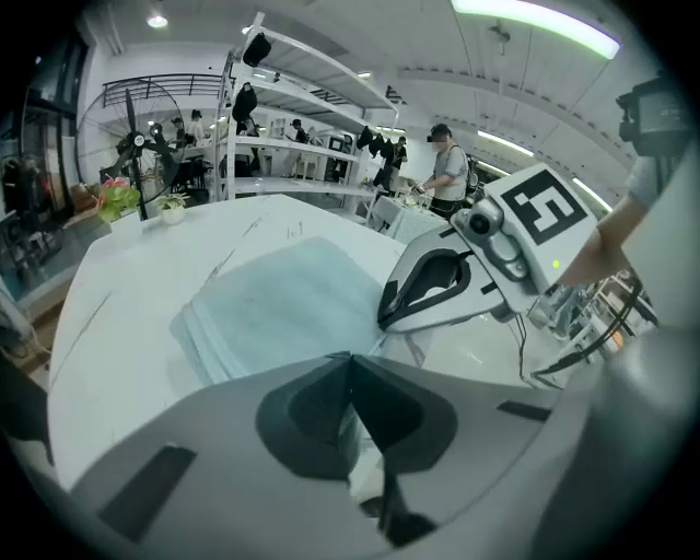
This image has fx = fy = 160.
Input: is the surface at (222, 185) nearer to camera compared to the surface at (382, 265)
Output: Nope.
Input: If you measured from the camera, would the surface at (388, 423) or the surface at (454, 232) be closer?
Output: surface at (388, 423)
Input: Farther one, the surface at (432, 301) or the surface at (208, 257)?
Output: surface at (208, 257)
